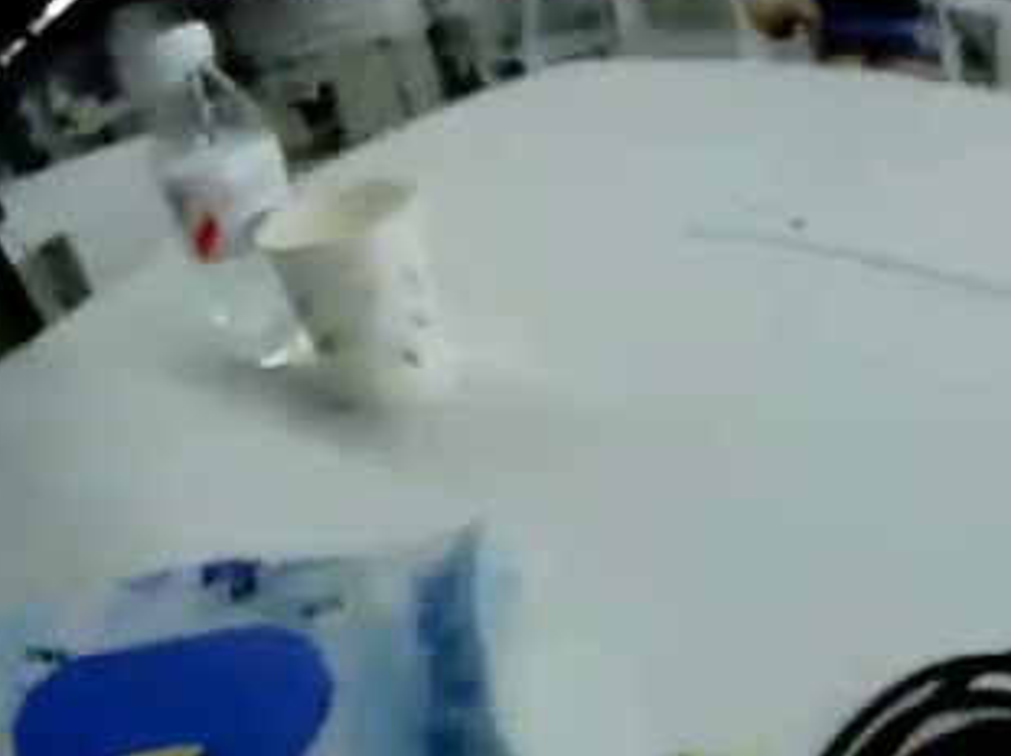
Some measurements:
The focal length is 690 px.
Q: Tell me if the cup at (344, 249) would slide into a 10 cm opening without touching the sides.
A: Yes.
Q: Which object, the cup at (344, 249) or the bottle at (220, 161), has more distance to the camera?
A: bottle
